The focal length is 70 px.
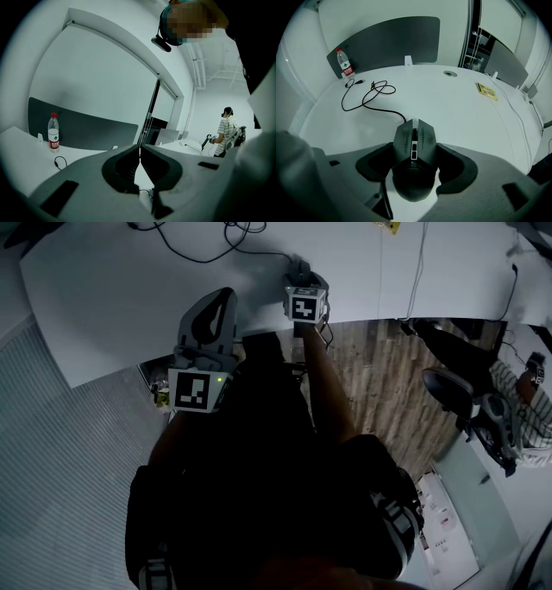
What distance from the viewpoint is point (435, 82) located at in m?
0.23

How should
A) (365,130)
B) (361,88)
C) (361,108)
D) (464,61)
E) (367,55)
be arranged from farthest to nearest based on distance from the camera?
(464,61), (367,55), (361,88), (361,108), (365,130)

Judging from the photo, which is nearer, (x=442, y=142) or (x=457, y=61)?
(x=442, y=142)

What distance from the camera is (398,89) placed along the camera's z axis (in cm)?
21.2

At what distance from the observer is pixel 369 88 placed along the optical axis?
0.23 m

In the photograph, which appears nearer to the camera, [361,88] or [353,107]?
[353,107]

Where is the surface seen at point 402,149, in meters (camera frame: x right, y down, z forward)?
(-0.017, 0.055, 0.089)

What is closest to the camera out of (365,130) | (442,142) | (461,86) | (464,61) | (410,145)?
(410,145)

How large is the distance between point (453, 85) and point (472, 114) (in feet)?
0.42

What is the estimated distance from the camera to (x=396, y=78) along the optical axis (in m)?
0.26

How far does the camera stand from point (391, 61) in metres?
0.32

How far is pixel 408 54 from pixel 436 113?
33.8 cm

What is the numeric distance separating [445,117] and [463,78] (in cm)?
24.8

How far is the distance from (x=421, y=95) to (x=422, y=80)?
0.08 m

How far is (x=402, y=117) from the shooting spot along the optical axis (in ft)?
0.49

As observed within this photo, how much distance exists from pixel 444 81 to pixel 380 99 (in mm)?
231

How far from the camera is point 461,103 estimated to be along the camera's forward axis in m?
0.17

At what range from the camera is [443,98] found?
0.587 ft

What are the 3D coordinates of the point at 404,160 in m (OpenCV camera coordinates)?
(-0.011, 0.061, 0.075)

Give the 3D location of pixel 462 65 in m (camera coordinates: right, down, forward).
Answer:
(0.402, -0.373, 0.426)

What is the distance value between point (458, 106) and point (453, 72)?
22.9 centimetres

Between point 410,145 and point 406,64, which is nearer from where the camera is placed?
point 410,145

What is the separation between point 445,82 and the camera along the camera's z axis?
22.6cm
